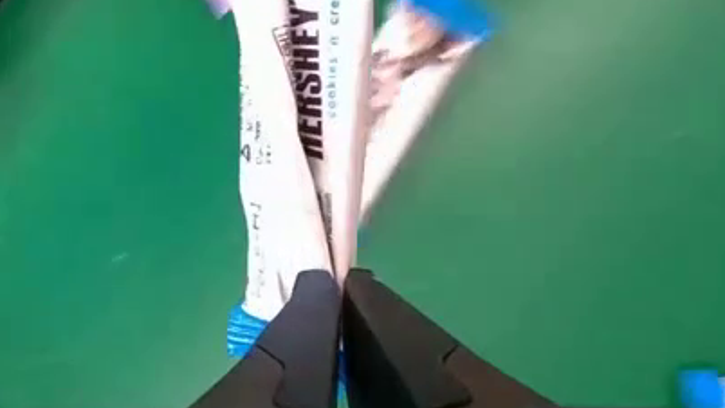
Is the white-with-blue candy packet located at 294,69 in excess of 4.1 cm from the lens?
yep
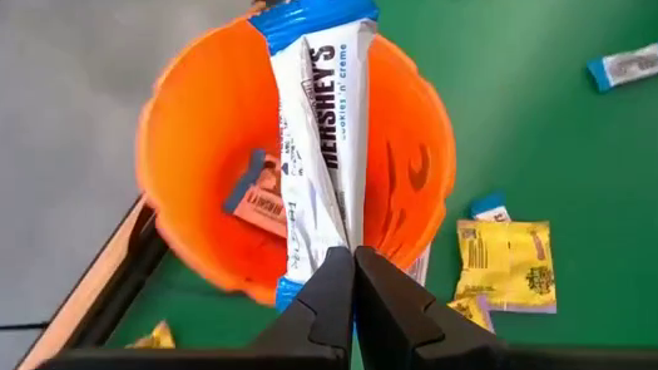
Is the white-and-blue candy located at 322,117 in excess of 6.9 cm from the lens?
yep
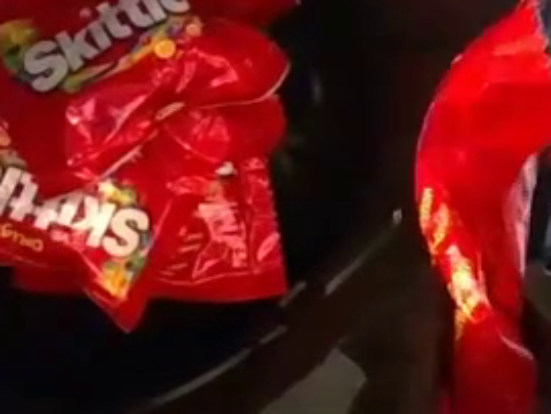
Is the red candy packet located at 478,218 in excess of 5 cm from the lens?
yep
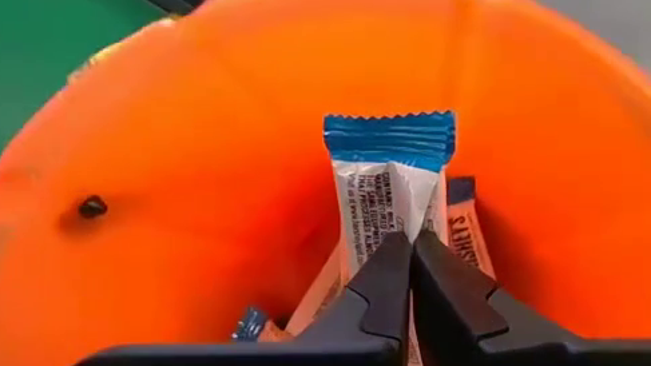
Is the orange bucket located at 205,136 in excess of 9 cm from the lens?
yep
